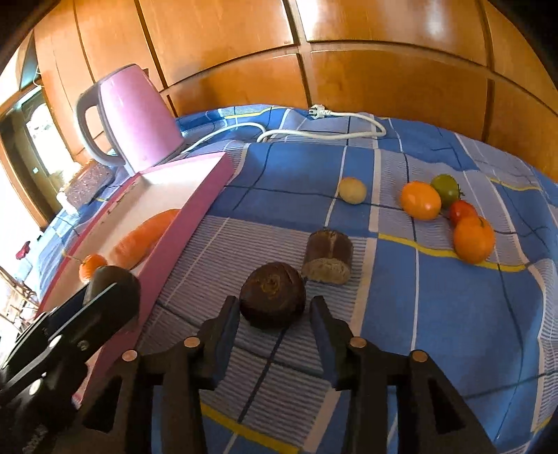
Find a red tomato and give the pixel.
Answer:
[462, 210]

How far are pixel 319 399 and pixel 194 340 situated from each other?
0.237ft

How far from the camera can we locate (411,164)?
0.684 ft

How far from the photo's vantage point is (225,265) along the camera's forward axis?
0.168 meters

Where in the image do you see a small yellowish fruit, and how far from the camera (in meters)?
(352,190), 0.182 meters

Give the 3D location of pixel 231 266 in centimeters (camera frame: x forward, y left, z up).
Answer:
(16.6, 3.4, -1.8)

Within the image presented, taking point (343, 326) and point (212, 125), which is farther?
point (212, 125)

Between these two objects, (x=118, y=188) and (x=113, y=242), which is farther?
(x=118, y=188)

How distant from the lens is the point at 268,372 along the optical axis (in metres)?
0.106

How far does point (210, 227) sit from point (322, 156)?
15.1 cm

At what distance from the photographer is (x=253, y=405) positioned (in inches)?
3.68

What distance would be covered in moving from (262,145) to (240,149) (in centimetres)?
3.3

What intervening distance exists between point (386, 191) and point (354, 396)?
0.635 ft

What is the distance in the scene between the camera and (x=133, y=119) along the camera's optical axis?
28.4 centimetres

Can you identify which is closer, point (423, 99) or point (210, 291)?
point (210, 291)

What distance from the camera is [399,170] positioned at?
0.205m

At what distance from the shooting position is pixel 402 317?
0.362 ft

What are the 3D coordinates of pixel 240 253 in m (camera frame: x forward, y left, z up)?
(0.174, 0.028, -0.008)

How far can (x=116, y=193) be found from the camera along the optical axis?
10.42 inches
